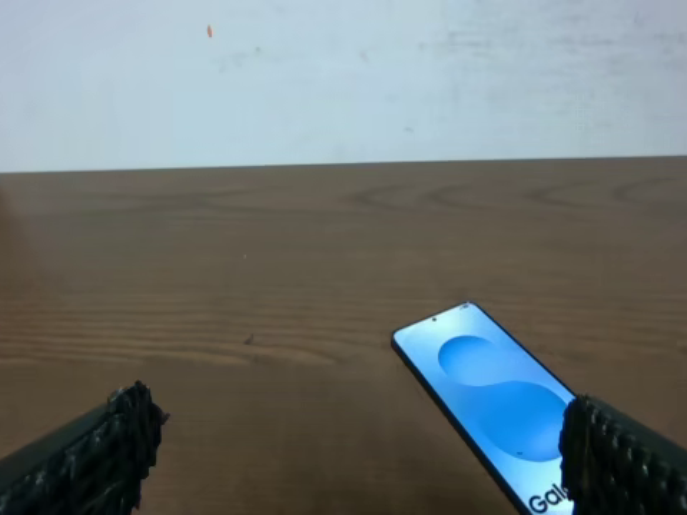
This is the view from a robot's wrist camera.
From where the picture was taken, pixel (679,60) is about 52cm away.
Pixel (514,341) is at a depth of 32cm.
Of pixel (325,438) and pixel (294,87), the lower depth value goes to pixel (325,438).
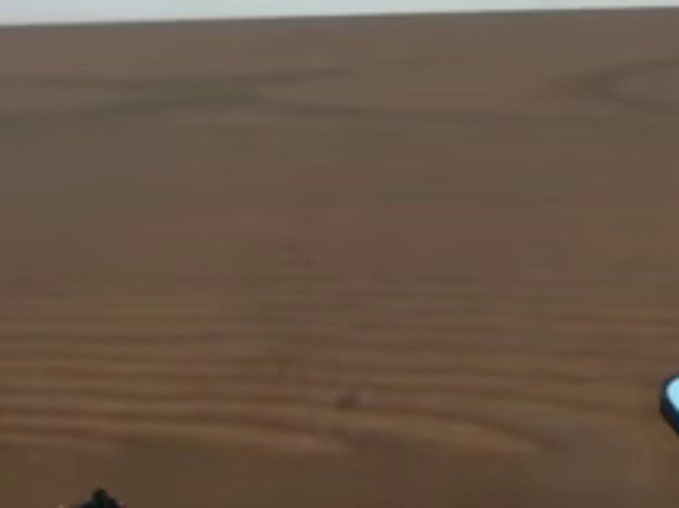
From where the picture was taken, pixel (172,437) is about 36cm away.
Pixel (481,490) is at a depth of 31cm.
Of pixel (162,383) and pixel (58,272), the lower depth value goes to pixel (162,383).
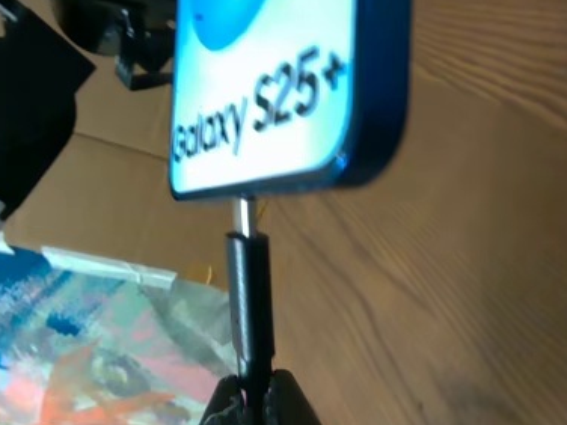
From where the picture was taken, pixel (505,113) is about 43cm away.
Pixel (468,406) is at a depth of 39cm.
Of pixel (133,269) and pixel (475,330), the lower depth value goes to pixel (475,330).
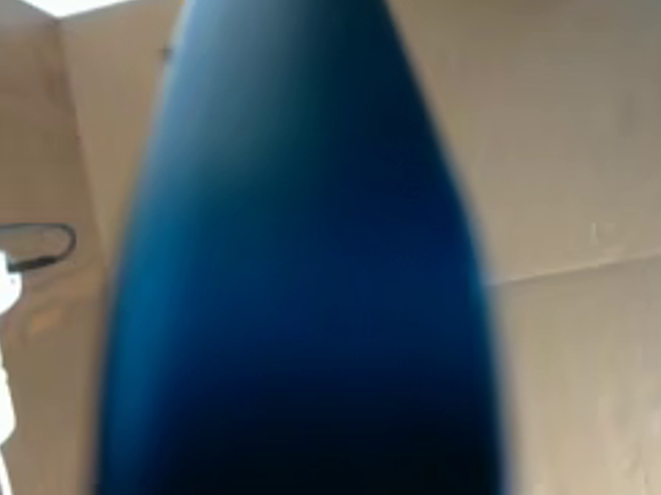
From where the picture was taken, pixel (548,159) is about 99cm away.
Pixel (558,202) is at a depth of 99cm.
